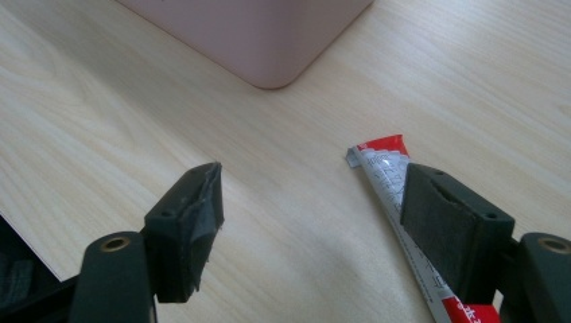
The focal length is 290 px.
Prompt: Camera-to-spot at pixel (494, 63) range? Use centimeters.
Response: Roughly 19.9cm from the viewpoint.

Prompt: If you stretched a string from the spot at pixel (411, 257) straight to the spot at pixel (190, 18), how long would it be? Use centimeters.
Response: About 17.0cm, straight-line.

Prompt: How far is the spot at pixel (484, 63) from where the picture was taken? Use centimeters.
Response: Close to 19.8cm.

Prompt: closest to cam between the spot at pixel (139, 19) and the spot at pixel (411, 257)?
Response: Pretty sure it's the spot at pixel (411, 257).

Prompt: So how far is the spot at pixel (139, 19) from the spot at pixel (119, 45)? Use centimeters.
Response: approx 2.7cm

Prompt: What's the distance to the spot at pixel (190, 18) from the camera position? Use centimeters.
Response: It's 16.6cm away.

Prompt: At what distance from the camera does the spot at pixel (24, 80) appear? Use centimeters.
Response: The depth is 17.6cm.

